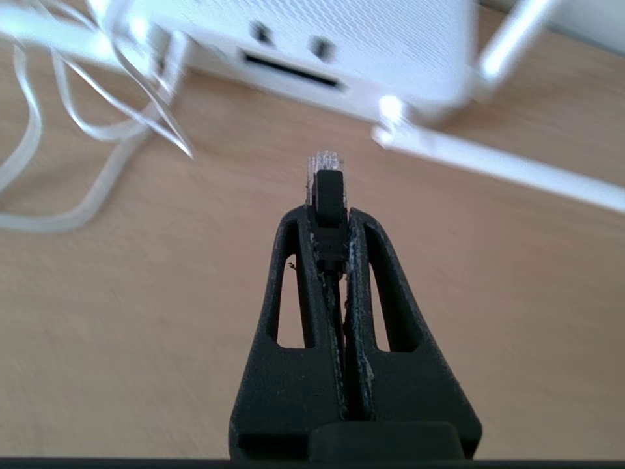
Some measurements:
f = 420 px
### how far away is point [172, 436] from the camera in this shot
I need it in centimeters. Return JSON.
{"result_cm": 18.7}

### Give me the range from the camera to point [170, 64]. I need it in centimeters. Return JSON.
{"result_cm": 22.4}

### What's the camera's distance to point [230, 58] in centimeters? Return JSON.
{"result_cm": 22.5}

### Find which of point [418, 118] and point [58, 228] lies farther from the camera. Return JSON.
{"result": "point [418, 118]"}

